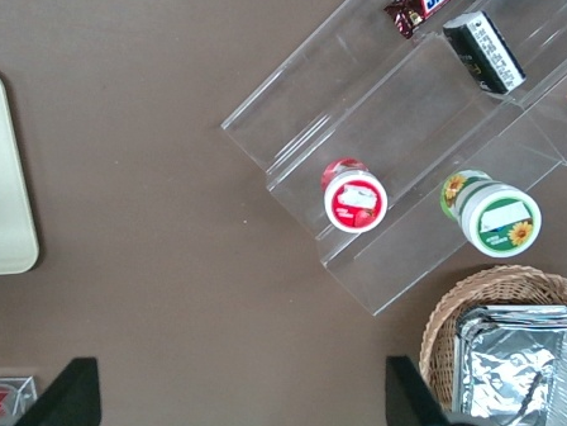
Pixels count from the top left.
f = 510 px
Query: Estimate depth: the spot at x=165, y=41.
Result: 0.544 m
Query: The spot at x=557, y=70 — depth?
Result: 0.500 m
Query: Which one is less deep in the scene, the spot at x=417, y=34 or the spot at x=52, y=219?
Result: the spot at x=417, y=34
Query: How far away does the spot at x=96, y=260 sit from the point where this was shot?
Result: 0.630 m
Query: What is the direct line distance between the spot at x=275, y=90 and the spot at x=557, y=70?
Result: 0.288 m
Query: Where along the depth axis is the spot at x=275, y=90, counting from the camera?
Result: 0.558 m
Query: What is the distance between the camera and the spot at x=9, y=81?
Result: 0.560 m
